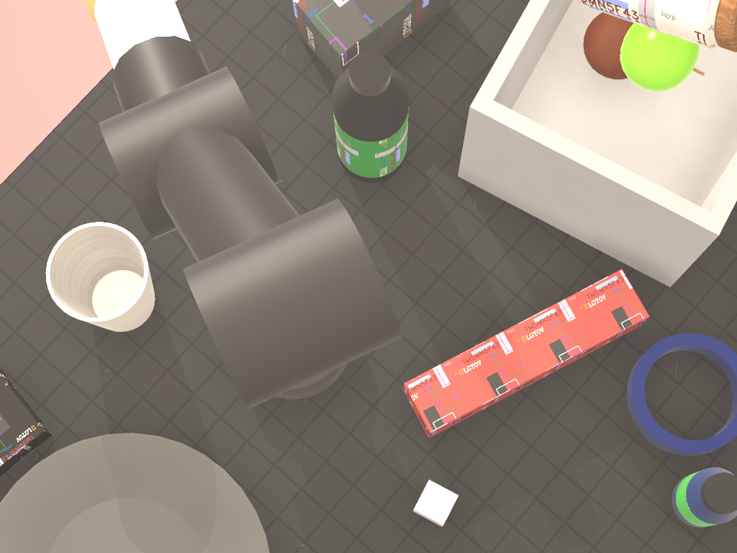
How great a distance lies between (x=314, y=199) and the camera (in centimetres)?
115.6

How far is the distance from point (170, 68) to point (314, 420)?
1.307 feet

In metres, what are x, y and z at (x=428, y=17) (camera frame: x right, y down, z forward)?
(0.052, -0.224, 1.184)

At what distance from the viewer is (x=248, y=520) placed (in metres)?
1.077

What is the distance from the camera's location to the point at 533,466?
3.621 ft

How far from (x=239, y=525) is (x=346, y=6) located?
16.86 inches

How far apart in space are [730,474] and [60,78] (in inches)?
55.36

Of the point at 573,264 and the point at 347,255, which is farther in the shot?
the point at 573,264

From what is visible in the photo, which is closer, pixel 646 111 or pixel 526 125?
pixel 526 125

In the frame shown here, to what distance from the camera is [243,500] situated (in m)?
1.079

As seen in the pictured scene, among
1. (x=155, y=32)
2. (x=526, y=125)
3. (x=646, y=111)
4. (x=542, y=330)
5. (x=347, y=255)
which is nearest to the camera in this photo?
(x=347, y=255)

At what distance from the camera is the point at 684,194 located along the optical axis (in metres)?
1.150

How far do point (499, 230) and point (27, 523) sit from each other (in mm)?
451

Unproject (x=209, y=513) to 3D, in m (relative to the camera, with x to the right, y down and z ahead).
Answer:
(-0.127, 0.188, 1.089)

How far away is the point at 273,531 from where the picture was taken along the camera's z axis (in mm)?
1095

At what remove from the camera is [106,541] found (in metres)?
1.091

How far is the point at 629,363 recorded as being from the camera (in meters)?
1.122
